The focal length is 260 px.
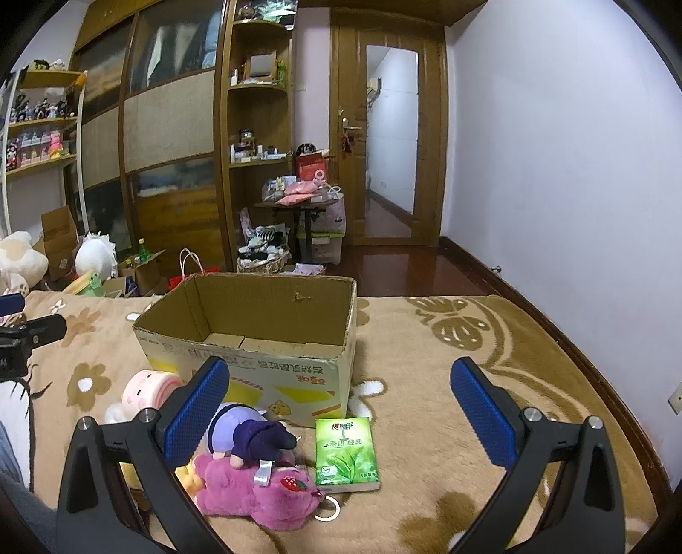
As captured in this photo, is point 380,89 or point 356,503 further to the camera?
point 380,89

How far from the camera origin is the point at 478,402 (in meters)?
0.08

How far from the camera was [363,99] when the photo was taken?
5.155ft

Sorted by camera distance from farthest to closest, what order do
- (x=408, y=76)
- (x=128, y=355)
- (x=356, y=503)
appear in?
(x=408, y=76), (x=128, y=355), (x=356, y=503)

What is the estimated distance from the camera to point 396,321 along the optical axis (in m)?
0.42

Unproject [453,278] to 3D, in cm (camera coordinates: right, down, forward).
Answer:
(75.7, -3.0, 164.9)

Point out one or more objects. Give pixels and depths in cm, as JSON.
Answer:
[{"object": "purple doll", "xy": [252, 434], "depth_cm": 17.8}, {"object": "green tissue pack", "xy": [346, 451], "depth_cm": 19.4}, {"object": "wardrobe", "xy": [170, 149], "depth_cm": 106.8}, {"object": "magenta bear", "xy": [260, 489], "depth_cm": 14.5}, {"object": "door", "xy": [383, 141], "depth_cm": 176.8}]

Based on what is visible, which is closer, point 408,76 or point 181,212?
point 181,212

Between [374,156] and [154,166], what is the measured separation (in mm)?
1526

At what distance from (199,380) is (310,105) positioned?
6.437 feet

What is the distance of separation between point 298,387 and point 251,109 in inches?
62.42

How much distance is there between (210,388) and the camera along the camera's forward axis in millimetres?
85

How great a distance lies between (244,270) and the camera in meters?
1.29

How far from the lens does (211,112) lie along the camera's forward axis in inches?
40.09

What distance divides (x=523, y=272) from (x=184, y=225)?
6.396 feet

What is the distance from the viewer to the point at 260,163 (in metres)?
1.21

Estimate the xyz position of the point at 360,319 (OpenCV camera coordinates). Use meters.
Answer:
(0.034, 0.060, 0.425)

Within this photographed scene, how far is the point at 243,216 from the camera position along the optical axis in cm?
143.2
